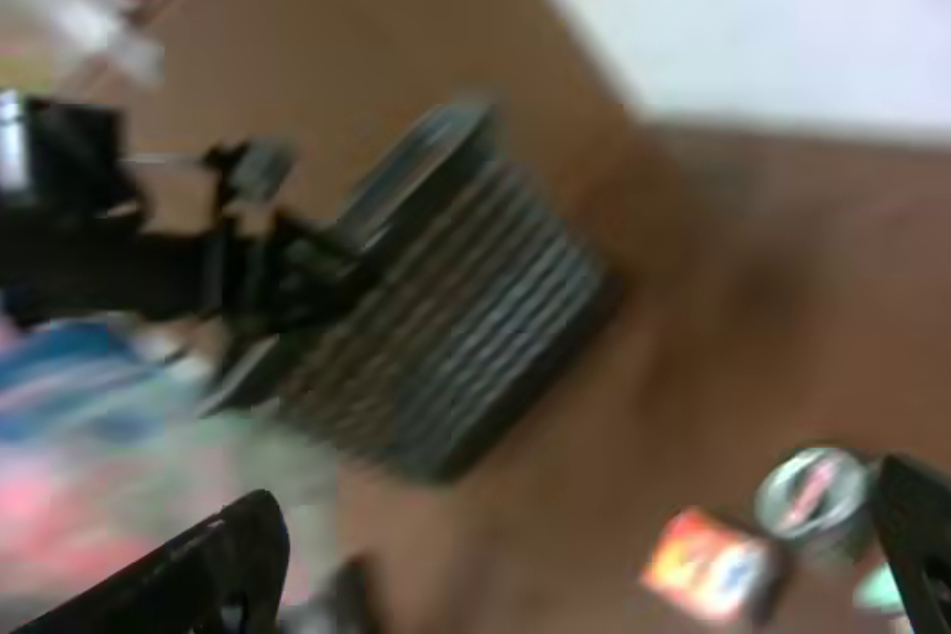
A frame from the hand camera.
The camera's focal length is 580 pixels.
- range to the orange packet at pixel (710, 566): 38.2cm
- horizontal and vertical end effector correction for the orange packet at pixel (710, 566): right: 9.7cm / down: 24.2cm
